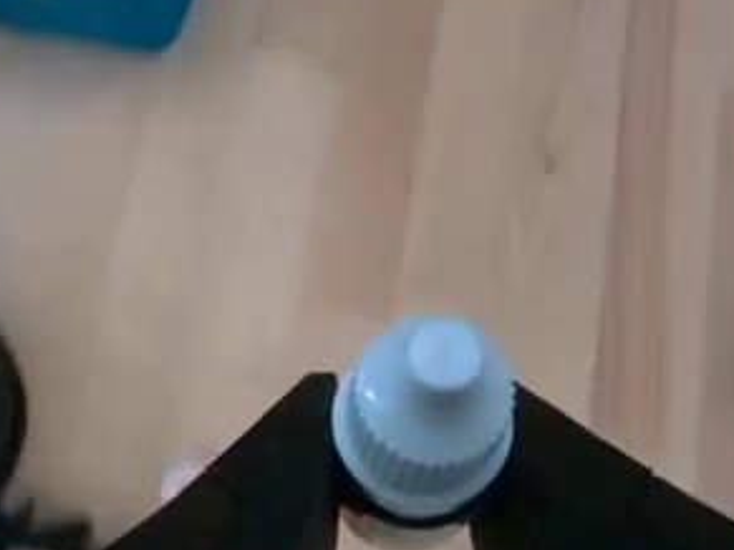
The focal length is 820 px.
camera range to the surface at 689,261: 380 millimetres.
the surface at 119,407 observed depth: 381 millimetres.
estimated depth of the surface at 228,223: 400 millimetres.
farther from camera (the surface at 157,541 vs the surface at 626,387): The surface at 626,387.
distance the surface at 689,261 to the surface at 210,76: 252 millimetres.
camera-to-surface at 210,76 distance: 421 millimetres.
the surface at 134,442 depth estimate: 376 millimetres.
